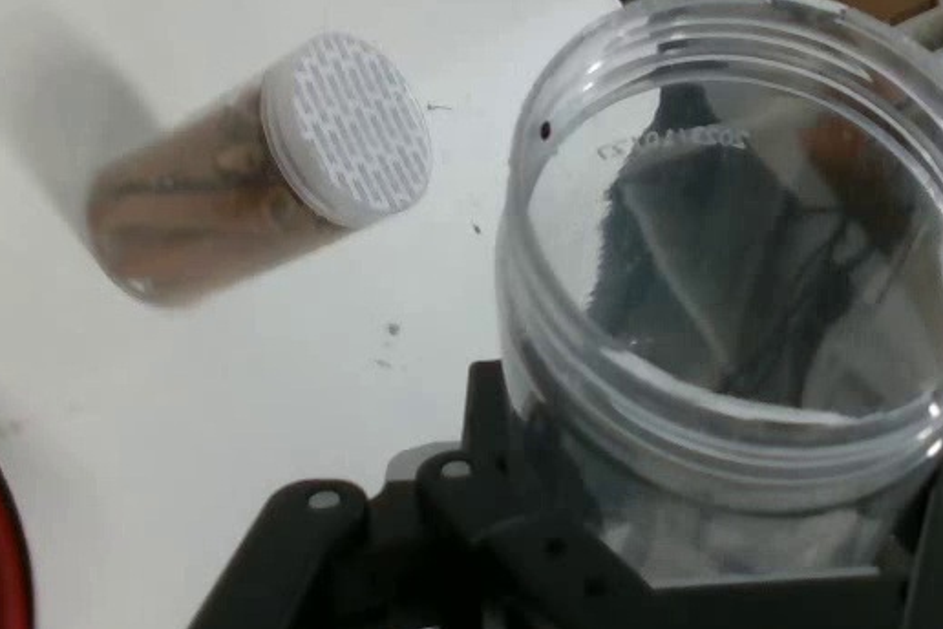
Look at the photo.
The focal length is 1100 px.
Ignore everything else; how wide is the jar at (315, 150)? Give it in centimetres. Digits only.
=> 5.9
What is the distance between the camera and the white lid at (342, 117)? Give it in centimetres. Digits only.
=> 36.1
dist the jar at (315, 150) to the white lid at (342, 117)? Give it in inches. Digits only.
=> 0.8
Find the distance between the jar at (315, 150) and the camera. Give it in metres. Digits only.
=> 0.347
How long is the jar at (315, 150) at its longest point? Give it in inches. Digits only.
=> 5.2
